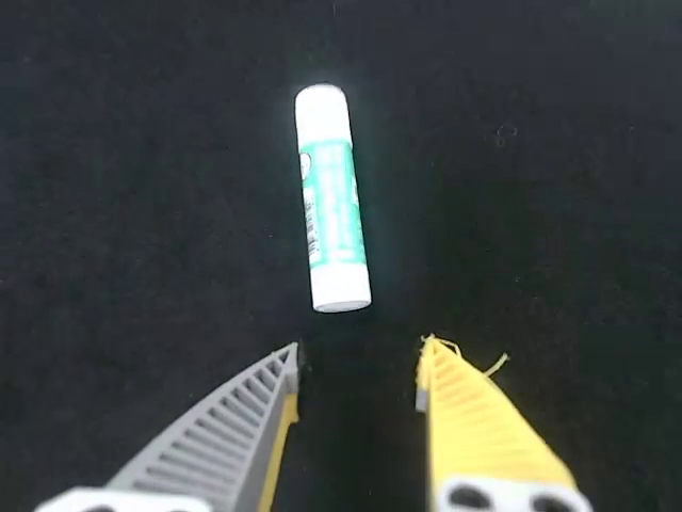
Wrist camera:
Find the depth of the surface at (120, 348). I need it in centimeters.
17.0 centimeters
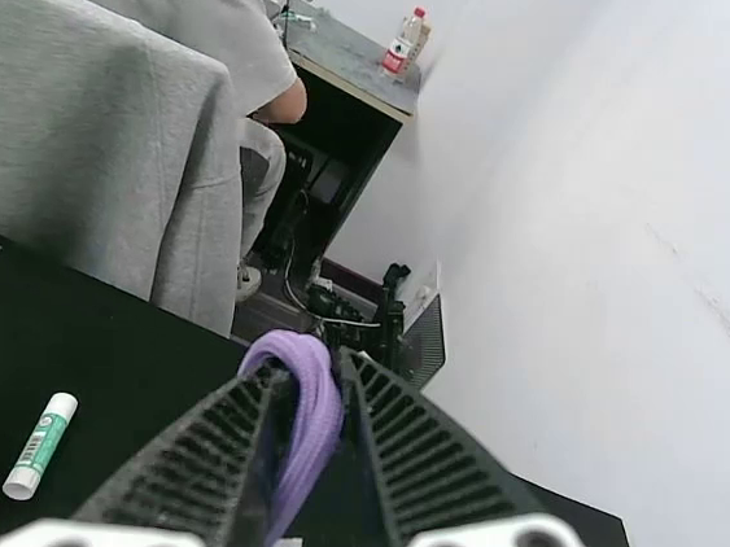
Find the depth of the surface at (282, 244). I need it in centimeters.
222.5 centimeters
